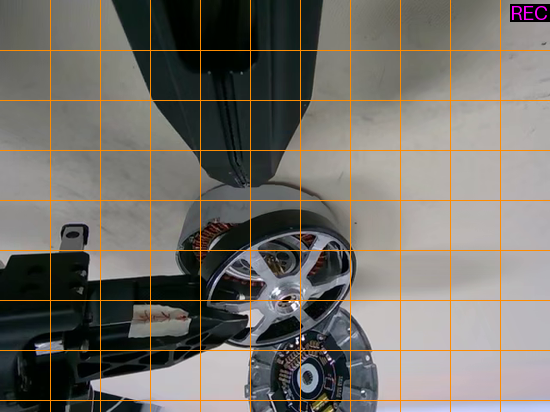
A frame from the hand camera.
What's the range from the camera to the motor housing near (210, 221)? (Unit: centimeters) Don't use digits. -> Sixteen centimetres.
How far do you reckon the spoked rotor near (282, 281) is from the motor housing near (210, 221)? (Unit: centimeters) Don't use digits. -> Five centimetres.
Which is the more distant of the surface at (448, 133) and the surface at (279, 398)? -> The surface at (279, 398).
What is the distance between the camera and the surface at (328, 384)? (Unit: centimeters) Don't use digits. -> Nineteen centimetres.
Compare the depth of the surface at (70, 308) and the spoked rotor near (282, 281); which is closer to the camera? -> The surface at (70, 308).
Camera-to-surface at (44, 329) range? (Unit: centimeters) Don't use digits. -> Eleven centimetres.
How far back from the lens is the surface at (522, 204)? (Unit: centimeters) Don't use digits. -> Eighteen centimetres.
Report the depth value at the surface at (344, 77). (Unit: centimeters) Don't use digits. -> Thirteen centimetres.
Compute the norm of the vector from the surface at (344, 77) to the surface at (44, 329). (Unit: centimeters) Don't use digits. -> Fourteen centimetres.
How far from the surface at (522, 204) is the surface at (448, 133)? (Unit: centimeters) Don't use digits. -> Seven centimetres.
